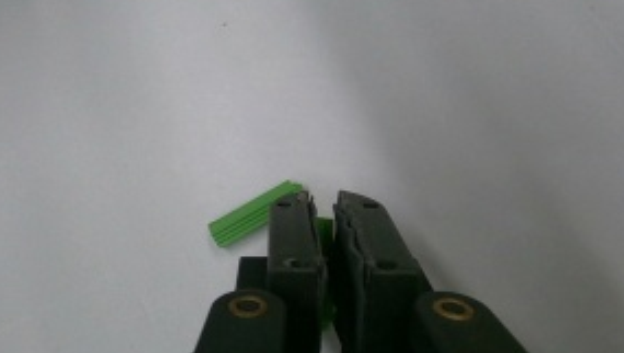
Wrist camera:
Q: In this picture, how far from the camera is the spot at pixel <82, 213>?
A. 12.5 centimetres
B. 20.1 centimetres
A: A
Q: Which is the far one, the spot at pixel <592, 215> or the spot at pixel <58, 60>?
A. the spot at pixel <592, 215>
B. the spot at pixel <58, 60>
A: B
Q: Can you tell how far the spot at pixel <557, 51> is from the camera?
A. 58.5 centimetres
B. 6.4 centimetres
C. 13.4 centimetres
D. 28.0 centimetres
A: C
Q: what depth is the spot at pixel <51, 158> at
A. 13.1 centimetres
B. 4.6 centimetres
C. 7.8 centimetres
A: A
